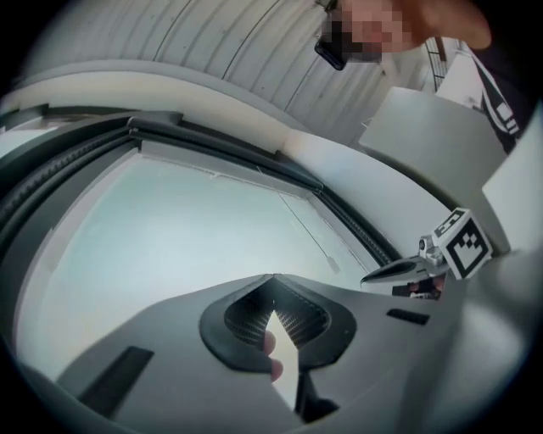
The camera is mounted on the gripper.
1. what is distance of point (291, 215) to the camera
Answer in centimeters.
43 centimeters.
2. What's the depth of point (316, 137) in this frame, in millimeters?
782 millimeters.
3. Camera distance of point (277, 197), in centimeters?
50 centimeters.
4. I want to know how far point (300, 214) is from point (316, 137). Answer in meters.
0.65 meters.
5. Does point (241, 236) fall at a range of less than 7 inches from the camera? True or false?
False.
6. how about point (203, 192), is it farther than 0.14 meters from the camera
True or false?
True.
